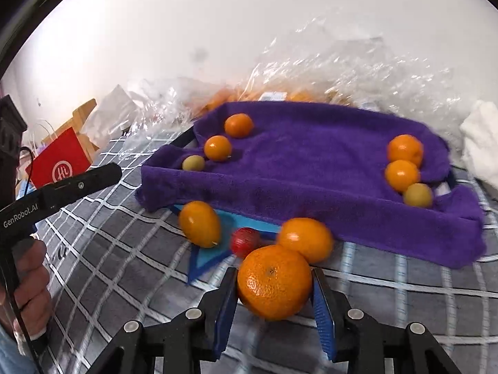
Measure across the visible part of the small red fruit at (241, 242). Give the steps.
Actual size: about 2.3 cm
Edges: (231, 251), (257, 230)
Size in the image = sqrt((257 - 231)^2 + (251 - 230)^2) = 33 px
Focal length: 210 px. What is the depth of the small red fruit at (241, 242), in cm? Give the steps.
Distance from the camera = focal length * actual size / size in the image = 210 * 2.3 / 33 = 14.6 cm
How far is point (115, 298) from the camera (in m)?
0.128
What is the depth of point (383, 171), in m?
0.204
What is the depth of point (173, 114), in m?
0.336
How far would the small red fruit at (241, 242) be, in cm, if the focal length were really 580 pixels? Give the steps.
Distance from the camera = focal length * actual size / size in the image = 580 * 2.3 / 33 = 40.4 cm
